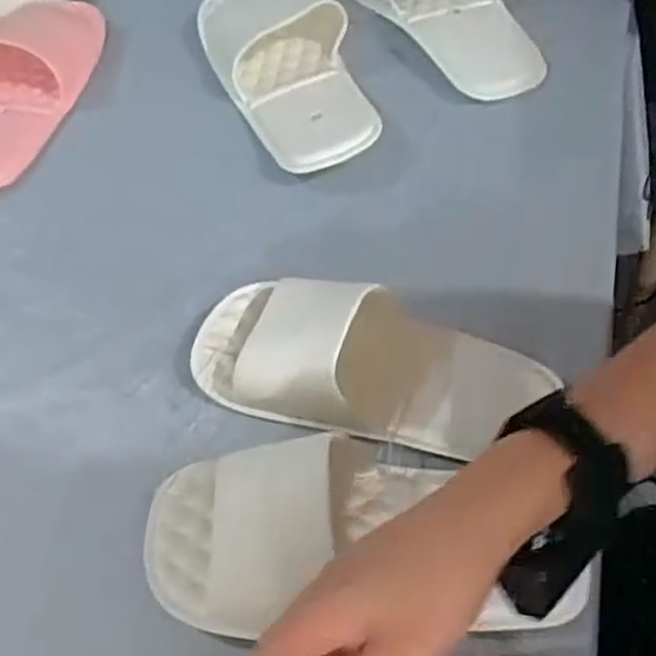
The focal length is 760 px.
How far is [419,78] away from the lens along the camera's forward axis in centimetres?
63.7

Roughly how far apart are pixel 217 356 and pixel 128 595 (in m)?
0.149

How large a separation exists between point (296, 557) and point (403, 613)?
0.309ft

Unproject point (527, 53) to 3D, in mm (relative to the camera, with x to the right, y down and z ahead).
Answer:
(173, -238, 644)

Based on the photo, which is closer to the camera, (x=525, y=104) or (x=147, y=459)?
(x=147, y=459)

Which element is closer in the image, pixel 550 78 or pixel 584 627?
pixel 584 627

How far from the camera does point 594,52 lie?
640 millimetres

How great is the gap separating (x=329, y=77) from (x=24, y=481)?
39.2cm

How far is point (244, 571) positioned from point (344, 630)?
0.089 metres

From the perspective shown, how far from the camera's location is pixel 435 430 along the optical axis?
455 millimetres

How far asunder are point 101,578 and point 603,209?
46.7 cm

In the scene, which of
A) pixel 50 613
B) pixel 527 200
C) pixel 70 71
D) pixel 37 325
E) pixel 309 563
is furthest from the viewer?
pixel 70 71

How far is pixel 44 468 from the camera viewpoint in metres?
0.501

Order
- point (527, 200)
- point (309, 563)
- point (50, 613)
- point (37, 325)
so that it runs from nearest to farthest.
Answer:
point (309, 563)
point (50, 613)
point (37, 325)
point (527, 200)

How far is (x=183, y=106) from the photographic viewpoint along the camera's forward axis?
0.834 metres

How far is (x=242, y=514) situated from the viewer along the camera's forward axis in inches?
15.72

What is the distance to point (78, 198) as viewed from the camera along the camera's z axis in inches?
24.46

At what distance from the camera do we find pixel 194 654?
43.0 centimetres

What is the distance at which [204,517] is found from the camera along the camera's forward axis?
0.450 meters

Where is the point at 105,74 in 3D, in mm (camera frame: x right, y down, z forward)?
(-231, -264, 792)

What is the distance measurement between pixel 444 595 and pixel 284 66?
487mm

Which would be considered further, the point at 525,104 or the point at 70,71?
the point at 70,71

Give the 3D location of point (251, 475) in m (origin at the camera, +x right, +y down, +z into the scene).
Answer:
(-0.040, 0.077, 0.412)
